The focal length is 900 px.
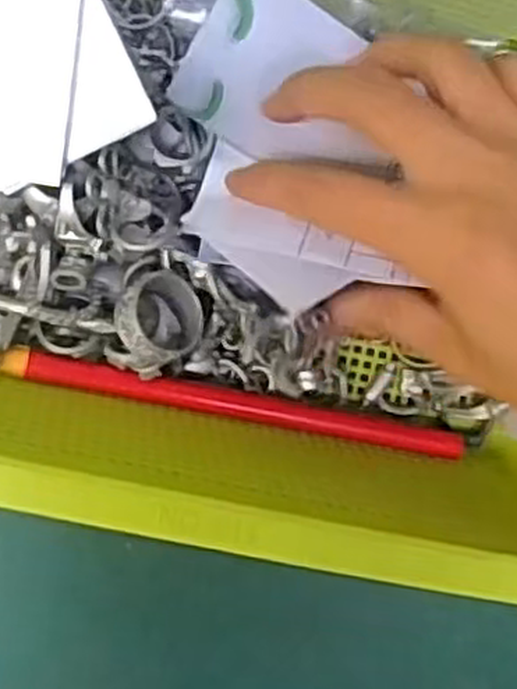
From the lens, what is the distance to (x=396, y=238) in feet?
0.76

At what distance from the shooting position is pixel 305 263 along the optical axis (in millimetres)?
259

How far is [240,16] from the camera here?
0.27 meters

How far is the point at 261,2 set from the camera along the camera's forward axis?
26.9 cm

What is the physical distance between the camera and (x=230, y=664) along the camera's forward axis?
0.31 meters

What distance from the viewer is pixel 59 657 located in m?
0.30

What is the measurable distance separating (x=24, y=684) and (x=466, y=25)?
25.9 centimetres

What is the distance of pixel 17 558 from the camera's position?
0.30 m

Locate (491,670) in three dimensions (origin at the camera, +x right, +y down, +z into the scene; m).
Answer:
(0.078, 0.108, 0.320)

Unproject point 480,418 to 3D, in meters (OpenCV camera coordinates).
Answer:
(0.074, 0.023, 0.310)

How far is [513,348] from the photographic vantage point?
0.23 m

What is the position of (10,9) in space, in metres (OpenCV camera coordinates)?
(-0.068, -0.092, 0.235)

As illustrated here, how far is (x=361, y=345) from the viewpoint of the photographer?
0.31 metres
